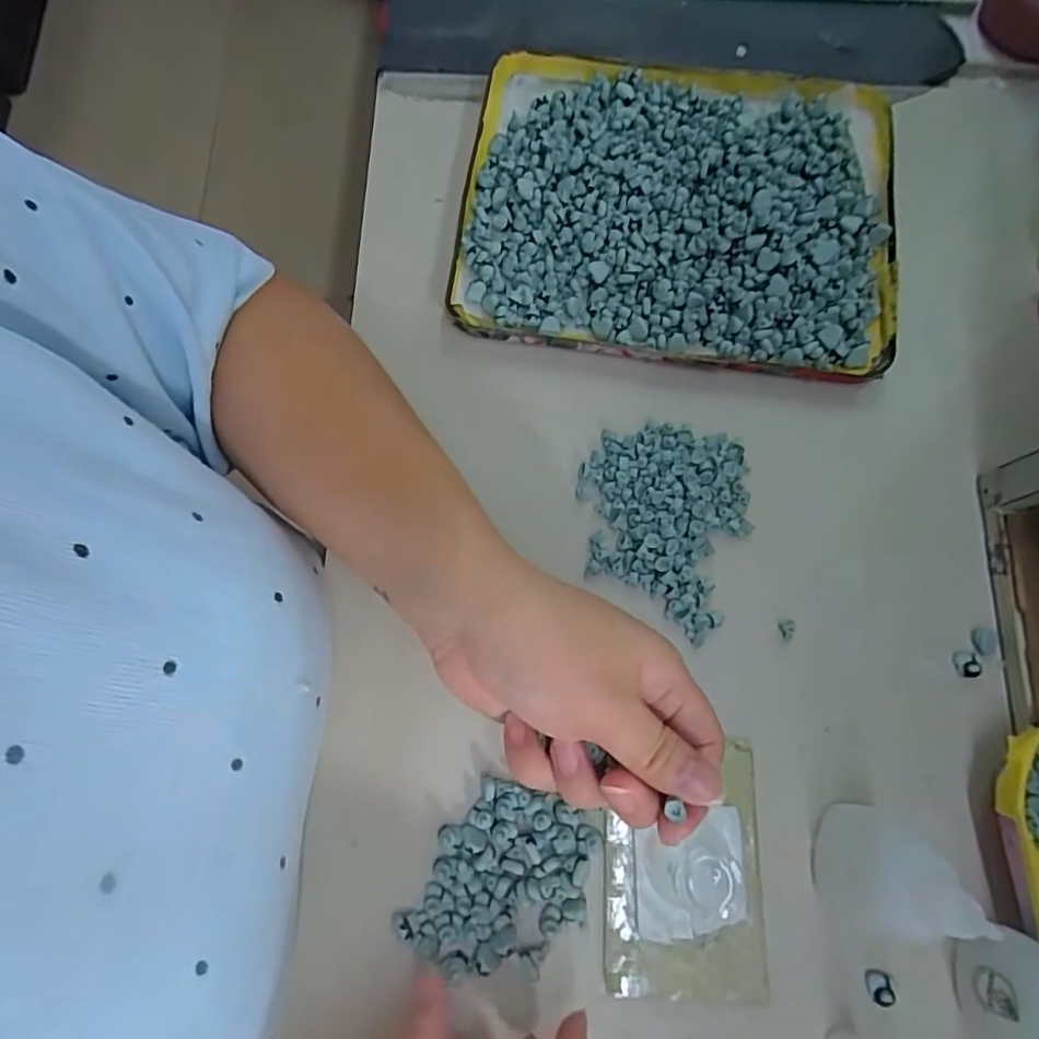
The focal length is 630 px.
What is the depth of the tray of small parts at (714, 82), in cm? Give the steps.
Endpoints: (463, 189), (895, 243)
Physical size ≈ 25.0 cm
Size in pixels = √((895 − 463)² + (243 − 189)²) = 435 px
Distance from the camera = focal length × physical size ÷ size in pixels = 630 × 25.0 ÷ 435 = 36.2 cm
